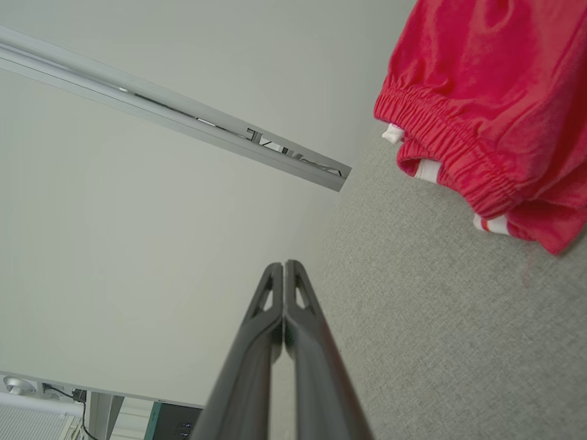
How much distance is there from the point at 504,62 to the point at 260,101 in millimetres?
574

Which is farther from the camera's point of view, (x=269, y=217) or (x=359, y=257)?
(x=269, y=217)

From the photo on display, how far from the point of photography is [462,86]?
0.17 metres

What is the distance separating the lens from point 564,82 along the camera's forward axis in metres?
0.11

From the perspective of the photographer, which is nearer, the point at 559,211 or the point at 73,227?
the point at 559,211

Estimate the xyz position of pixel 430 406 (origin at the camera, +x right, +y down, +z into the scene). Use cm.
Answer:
(8.2, 11.2, 17.2)

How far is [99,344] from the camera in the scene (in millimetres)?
887

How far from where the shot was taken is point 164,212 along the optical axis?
742 mm

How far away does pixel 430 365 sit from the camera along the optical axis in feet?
0.60

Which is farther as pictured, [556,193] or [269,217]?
[269,217]

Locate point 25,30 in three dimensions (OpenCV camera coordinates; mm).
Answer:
(-526, -375, 566)

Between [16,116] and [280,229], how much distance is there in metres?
0.64

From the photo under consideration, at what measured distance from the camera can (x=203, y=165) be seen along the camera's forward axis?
708 millimetres

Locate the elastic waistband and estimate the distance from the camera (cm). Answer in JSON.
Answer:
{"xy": [441, 146], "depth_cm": 15.5}

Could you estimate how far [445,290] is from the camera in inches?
7.59

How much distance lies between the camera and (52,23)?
22.34 inches

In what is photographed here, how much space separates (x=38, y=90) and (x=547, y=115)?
83.1 cm

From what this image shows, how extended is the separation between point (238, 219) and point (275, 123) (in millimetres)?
253
